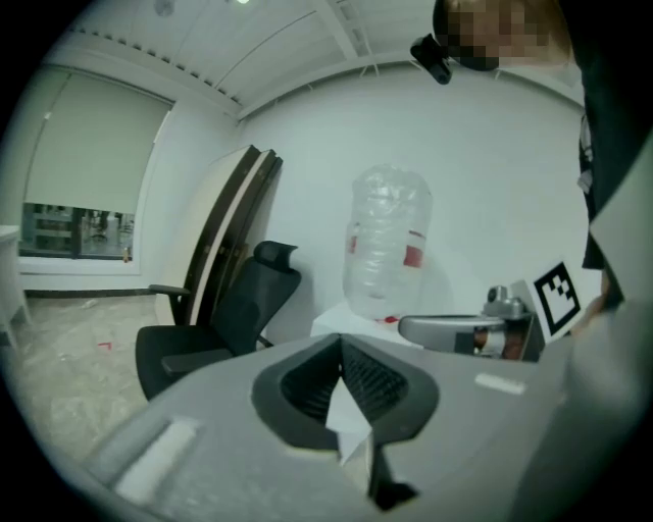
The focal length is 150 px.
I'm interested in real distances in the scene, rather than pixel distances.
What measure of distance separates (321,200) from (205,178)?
4.132 ft

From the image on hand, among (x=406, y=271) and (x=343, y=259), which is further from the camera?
(x=343, y=259)

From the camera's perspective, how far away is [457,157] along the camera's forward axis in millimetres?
613

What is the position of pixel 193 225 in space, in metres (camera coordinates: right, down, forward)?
(-1.060, -0.261, 0.941)

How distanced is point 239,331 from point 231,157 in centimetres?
136.7

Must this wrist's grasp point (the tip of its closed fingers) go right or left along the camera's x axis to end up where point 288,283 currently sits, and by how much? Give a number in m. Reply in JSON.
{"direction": "left", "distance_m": 0.223}

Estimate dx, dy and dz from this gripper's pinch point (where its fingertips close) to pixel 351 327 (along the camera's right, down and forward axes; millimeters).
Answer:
(50, 141, 305)

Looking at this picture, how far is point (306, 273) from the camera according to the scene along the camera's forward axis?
3.359ft

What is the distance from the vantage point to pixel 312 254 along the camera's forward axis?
1005 millimetres

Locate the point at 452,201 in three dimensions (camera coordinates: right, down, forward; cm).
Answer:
(62.2, -29.9, 64.1)

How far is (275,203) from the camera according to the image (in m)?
1.179

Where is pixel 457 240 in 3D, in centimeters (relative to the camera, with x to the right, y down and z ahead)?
(62.2, -9.6, 63.0)

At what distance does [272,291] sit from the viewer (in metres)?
0.760

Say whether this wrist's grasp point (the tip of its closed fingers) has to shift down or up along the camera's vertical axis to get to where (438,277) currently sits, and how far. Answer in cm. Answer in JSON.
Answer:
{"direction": "down", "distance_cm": 3.6}

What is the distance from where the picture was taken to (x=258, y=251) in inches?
36.67

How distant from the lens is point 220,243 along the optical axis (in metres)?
0.906

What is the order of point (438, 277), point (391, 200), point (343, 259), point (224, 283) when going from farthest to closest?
1. point (224, 283)
2. point (343, 259)
3. point (438, 277)
4. point (391, 200)

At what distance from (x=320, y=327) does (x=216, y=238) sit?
0.974m

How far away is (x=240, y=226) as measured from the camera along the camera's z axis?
3.328 ft

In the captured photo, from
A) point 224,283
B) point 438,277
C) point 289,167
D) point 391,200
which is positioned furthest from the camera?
point 289,167

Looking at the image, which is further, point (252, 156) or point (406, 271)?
point (252, 156)

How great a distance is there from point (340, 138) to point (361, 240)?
95.8 centimetres

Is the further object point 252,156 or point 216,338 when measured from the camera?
point 252,156

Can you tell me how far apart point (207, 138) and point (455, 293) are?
292.0cm

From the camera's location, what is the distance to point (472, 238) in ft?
1.944

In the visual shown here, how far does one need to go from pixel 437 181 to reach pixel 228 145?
2.533 metres

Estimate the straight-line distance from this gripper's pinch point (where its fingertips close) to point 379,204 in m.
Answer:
0.397
